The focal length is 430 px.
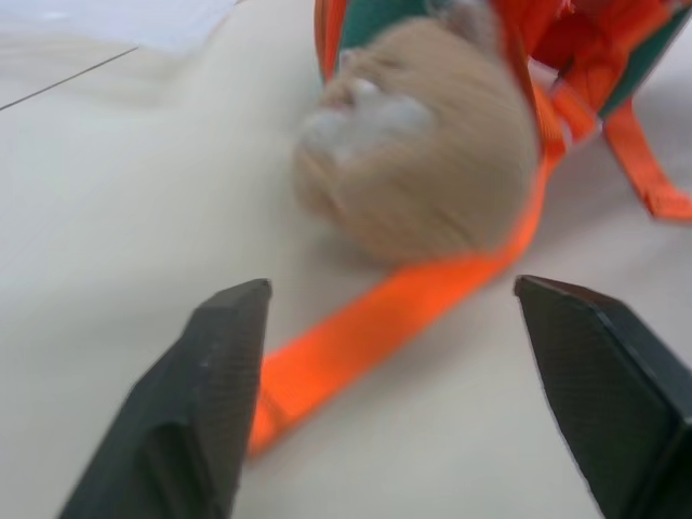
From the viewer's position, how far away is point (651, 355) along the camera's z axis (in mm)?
63

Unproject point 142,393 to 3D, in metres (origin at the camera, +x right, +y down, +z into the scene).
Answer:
(-0.030, 0.019, 0.062)

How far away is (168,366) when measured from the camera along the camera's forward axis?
64 millimetres

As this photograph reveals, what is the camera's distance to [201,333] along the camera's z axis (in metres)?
0.070

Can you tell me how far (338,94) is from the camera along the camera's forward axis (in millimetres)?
143

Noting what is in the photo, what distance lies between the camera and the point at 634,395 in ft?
0.204

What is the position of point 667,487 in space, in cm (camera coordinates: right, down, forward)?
(4.6, 3.2, 6.0)

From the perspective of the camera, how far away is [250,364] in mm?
83

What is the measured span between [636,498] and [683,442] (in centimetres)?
1.4

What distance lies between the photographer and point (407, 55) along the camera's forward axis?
5.37 inches

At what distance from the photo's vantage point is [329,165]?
0.133 m

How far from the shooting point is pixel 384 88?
0.443 feet

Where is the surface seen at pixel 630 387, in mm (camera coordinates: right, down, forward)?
(42, 19, 63)
